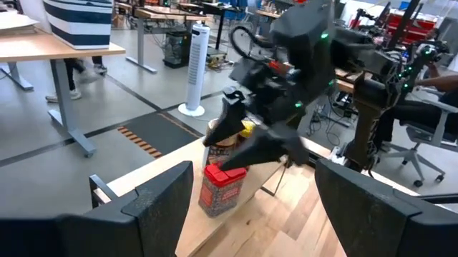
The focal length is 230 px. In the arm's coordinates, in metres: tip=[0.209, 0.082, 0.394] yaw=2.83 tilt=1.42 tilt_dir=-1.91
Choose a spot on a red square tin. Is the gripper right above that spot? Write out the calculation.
Red square tin: pixel (222, 189)
Going straight down, the gripper lands: below the image
Error right in the image ≈ 0.015 m
Error up in the image ≈ 0.185 m
Image right, in the arm's axes = (cos(yaw), sin(yaw)) = (cos(2.83), sin(2.83)) = (-0.952, 0.307)
Image up, in the arm's axes = (-sin(yaw), cos(yaw)) = (-0.307, -0.952)
Move = error right × image right + error up × image up = 0.015 × (-0.952, 0.307) + 0.185 × (-0.307, -0.952) = (-0.071, -0.172) m
Goal = tip + move = (0.209, 0.082) + (-0.071, -0.172) = (0.138, -0.090) m
Distance to move = √((-0.071)² + (-0.172)²) = 0.186 m
Lined up (within 0.02 m)? 0.186 ≥ 0.02, so no
